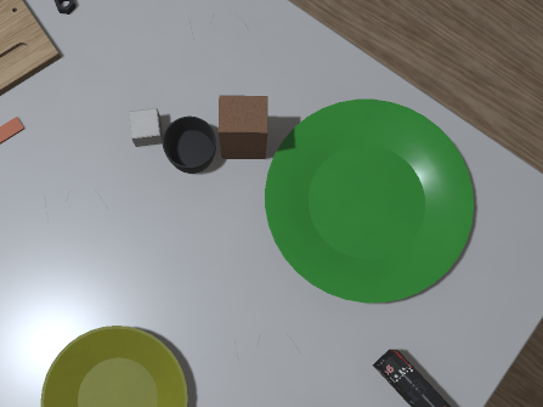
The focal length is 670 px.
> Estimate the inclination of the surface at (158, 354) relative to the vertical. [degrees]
about 58°
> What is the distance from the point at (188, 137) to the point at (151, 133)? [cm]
about 4.5 centimetres
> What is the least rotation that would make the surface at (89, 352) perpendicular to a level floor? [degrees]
about 58°
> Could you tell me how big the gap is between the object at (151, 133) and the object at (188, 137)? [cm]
about 0.4 centimetres
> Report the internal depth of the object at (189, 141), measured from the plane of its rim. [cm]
about 3.2 centimetres
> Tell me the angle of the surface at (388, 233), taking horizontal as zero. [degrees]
about 0°
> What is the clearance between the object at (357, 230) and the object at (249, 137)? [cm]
about 0.8 centimetres
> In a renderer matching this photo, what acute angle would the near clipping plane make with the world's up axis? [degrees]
about 77°
